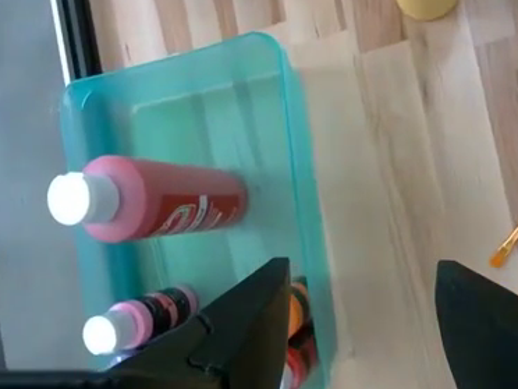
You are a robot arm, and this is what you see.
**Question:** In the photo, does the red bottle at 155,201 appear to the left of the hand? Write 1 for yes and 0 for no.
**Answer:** 1

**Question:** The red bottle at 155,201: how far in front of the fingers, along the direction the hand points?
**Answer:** 5.8 inches

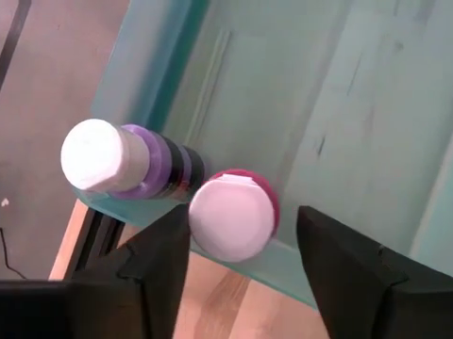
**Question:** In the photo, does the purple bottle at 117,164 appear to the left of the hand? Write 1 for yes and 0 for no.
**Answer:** 1

